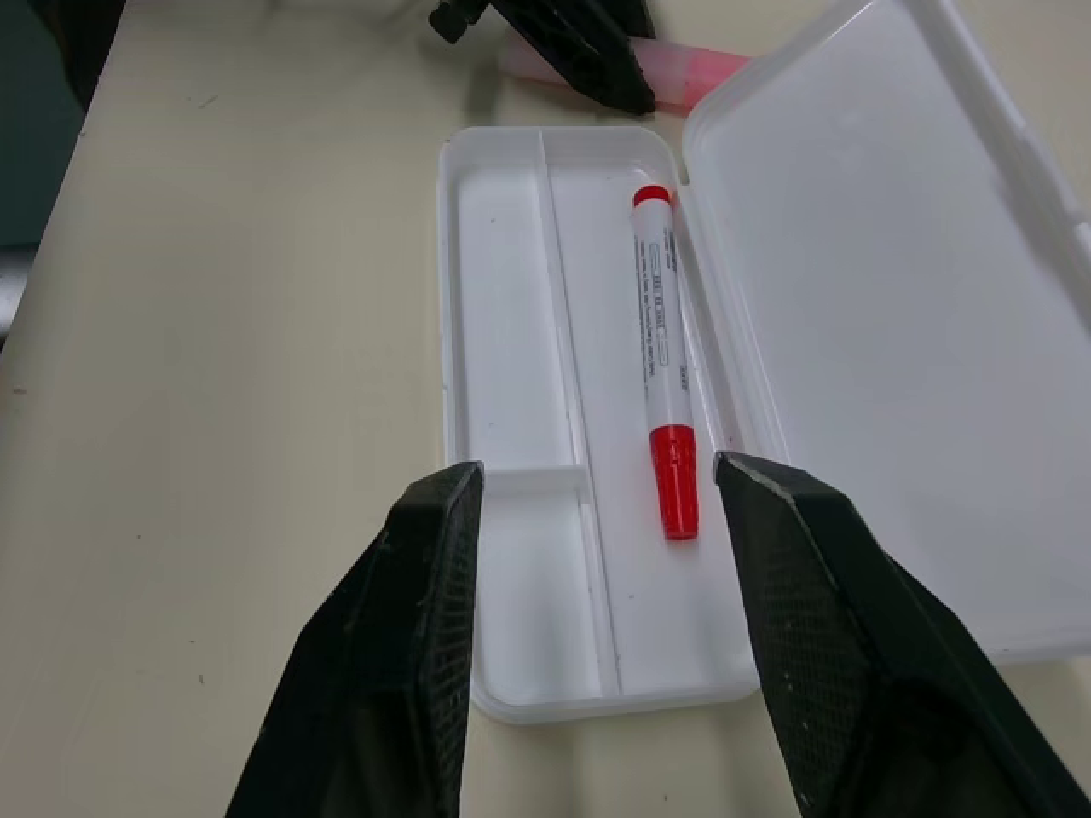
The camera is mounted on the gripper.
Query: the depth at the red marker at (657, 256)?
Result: Depth: 0.23 metres.
